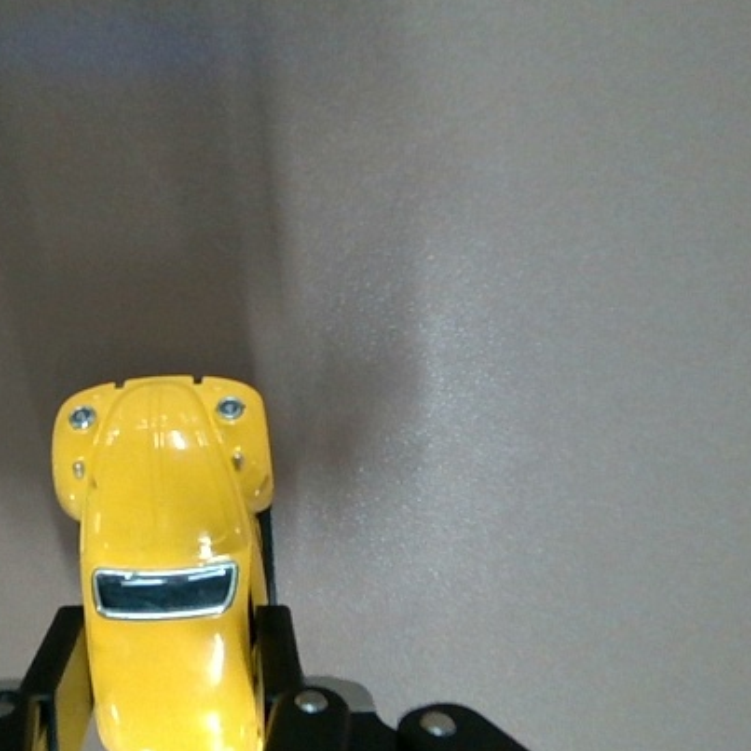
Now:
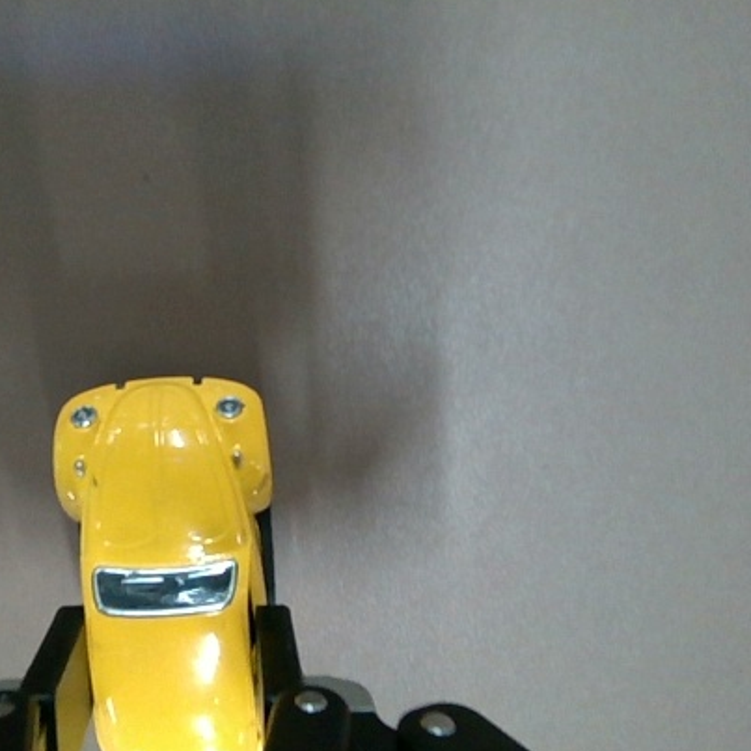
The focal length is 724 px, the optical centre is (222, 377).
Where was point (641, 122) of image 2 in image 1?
[633, 659]
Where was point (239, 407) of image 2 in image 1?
moved
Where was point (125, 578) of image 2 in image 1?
moved
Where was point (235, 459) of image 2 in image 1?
moved
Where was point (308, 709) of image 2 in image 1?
on the gripper
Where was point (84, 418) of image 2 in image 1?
moved
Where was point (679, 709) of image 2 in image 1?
out of view
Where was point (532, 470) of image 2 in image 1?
out of view
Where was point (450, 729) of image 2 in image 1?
on the gripper
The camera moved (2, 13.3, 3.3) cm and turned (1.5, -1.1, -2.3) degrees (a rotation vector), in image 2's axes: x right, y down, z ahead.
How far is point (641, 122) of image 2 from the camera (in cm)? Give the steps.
Match in image 1: (633, 659)
Lens distortion: small
With the camera's turn undone = (633, 659) rotated by (-1.5, 1.1, 2.3) degrees = (644, 701)
Shift in y = 701 - 122 = 579 px
Pixels from centre = 701 - 377 = 324 px
Depth = (focal length * move down - pixels from centre * move ahead) / shift = (724 * 13.3 - 324 * 3.3) / 579 = (9629.2 - 1069.2) / 579 = 8560 / 579 = 14.8 cm
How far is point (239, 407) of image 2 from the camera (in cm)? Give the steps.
Match in image 1: it moved, so can't triangulate
Depth by eye: about 14.8 cm
